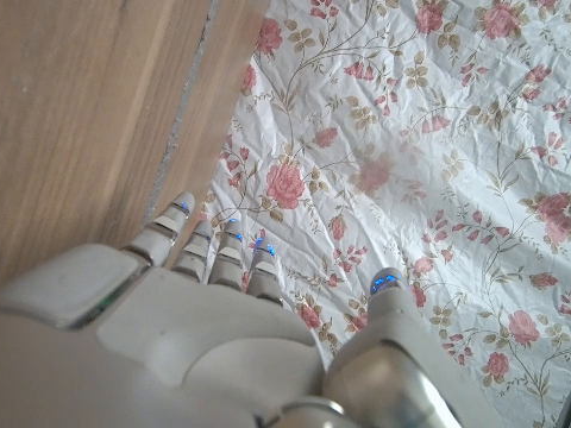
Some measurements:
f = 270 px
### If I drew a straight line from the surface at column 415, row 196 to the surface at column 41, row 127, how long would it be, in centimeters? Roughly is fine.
57 cm

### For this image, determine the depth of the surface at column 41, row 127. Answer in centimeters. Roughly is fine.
10 cm

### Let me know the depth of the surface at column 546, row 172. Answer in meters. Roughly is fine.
0.57 m

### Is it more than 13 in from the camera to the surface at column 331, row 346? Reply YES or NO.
YES

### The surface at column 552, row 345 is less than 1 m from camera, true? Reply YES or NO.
YES

